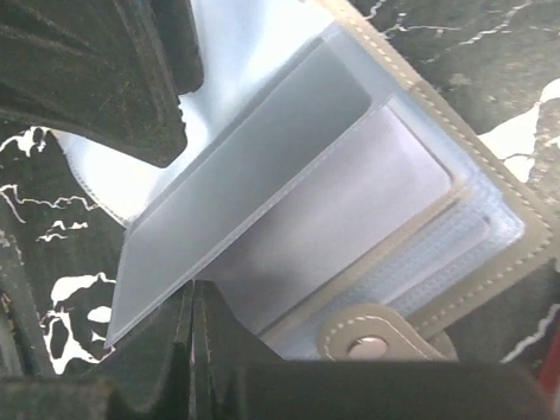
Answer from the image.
The image puts point x=540, y=164 at a depth of 14.9 cm.
Of point x=249, y=76 and point x=51, y=61, the shallower in depth is point x=51, y=61.
The image puts point x=246, y=282 at a depth of 14.5 cm.
Between point x=26, y=265 and point x=134, y=352, the more distant from the lens is point x=26, y=265.
